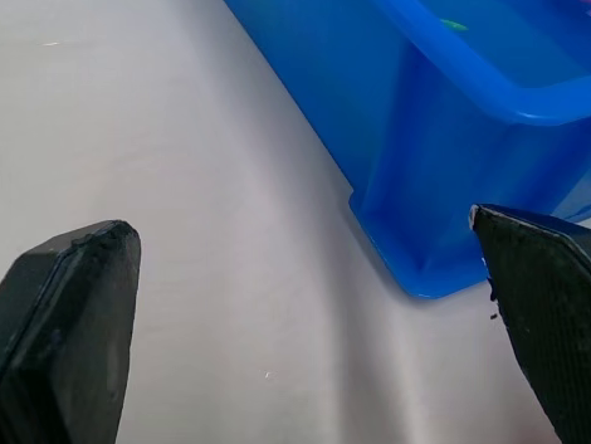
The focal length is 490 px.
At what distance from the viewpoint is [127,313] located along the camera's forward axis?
85mm

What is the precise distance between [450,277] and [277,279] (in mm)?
55

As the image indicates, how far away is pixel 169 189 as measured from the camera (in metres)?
0.188

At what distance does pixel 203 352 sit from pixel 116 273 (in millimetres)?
76

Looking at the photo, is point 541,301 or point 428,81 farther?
point 428,81

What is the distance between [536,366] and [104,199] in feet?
0.504

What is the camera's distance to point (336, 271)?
6.73 inches

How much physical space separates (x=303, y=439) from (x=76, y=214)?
111mm

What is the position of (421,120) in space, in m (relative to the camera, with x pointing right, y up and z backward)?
(0.033, 0.027, -0.133)

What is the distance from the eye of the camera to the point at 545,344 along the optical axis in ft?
0.253

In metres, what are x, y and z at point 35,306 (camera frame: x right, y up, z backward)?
(-0.032, -0.011, -0.060)

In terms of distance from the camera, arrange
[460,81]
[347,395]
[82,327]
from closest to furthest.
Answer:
[82,327]
[460,81]
[347,395]

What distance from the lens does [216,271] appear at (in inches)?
6.58

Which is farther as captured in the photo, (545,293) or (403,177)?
(403,177)

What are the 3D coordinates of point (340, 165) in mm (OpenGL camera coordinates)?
(17, 22, -196)

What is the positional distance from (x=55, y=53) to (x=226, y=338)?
174 mm

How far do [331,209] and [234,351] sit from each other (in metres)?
0.066

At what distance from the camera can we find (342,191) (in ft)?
0.632

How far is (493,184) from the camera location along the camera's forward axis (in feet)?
0.401

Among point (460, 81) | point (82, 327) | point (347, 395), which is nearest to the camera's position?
point (82, 327)

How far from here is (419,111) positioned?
13.3 cm

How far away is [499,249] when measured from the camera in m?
0.092
